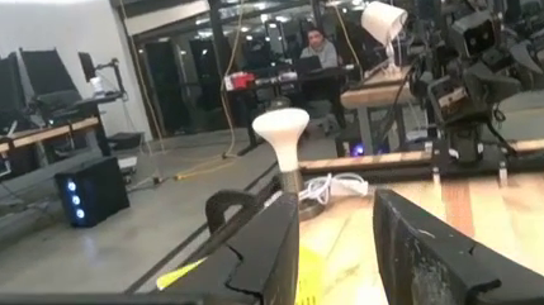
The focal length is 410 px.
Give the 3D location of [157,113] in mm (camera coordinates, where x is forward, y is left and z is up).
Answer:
(5595, 1513, 530)

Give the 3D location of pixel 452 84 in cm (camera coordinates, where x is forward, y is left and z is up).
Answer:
(54.3, -24.8, 9.4)

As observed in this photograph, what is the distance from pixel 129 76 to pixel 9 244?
2.514m

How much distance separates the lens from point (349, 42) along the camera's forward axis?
405.2cm

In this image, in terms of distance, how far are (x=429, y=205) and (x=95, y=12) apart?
5.526 meters

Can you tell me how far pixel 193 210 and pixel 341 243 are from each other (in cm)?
308.0

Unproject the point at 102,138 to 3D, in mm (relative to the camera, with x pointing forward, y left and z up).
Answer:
(4238, 1693, 144)

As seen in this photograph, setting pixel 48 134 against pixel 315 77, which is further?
pixel 315 77

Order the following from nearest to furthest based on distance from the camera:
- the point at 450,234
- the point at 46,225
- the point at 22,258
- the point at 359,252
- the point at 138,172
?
the point at 450,234
the point at 359,252
the point at 22,258
the point at 46,225
the point at 138,172

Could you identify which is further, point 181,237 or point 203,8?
point 203,8

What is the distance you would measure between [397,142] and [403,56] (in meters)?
0.795

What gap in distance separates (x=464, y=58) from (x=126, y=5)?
5547 millimetres

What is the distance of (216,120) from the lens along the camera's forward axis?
536.2cm

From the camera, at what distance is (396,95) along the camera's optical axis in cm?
198.7

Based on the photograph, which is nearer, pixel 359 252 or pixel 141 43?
pixel 359 252

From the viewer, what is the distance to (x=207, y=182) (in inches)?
167.01

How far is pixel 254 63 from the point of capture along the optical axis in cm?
501.6

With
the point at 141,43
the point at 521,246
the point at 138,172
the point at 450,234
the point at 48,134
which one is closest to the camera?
the point at 450,234

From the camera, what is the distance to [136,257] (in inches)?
112.54

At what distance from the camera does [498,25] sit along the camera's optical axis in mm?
516

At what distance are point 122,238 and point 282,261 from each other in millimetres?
3442

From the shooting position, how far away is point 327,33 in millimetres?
4269

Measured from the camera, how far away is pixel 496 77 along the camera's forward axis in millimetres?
484
